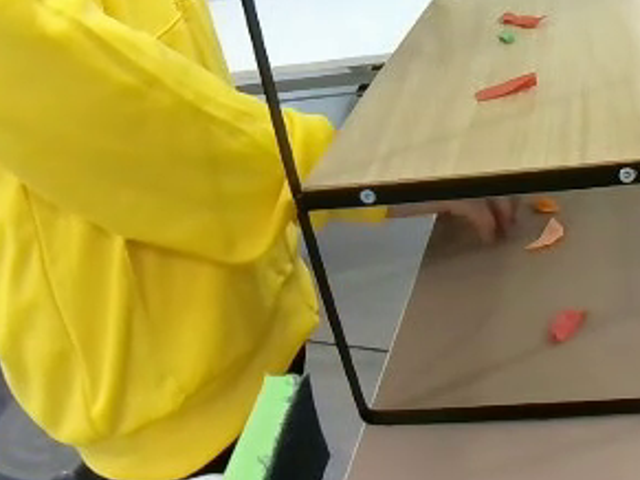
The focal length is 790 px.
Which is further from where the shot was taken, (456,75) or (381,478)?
(456,75)

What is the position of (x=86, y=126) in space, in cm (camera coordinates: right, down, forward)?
(-12.4, -5.7, 40.5)

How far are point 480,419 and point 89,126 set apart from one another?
0.273 m

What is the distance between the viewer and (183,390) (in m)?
0.537

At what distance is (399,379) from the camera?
1.652 feet

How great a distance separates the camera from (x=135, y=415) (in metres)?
0.531

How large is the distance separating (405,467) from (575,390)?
0.111 meters

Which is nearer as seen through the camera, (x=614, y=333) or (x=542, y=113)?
(x=542, y=113)

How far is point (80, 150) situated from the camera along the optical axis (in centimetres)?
41.3

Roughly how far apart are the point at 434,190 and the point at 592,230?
0.848 feet

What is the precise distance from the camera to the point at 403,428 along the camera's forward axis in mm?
464

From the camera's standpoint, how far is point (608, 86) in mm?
423

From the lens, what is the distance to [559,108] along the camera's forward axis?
1.362 feet

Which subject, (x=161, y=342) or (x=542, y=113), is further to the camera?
(x=161, y=342)

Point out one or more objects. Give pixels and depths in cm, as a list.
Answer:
- shelf (513, 73): 47.7 cm

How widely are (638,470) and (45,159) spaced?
353 mm

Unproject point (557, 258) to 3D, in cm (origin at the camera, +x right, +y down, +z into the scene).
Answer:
(17.6, 1.5, 57.2)

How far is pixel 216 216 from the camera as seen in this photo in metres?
0.464
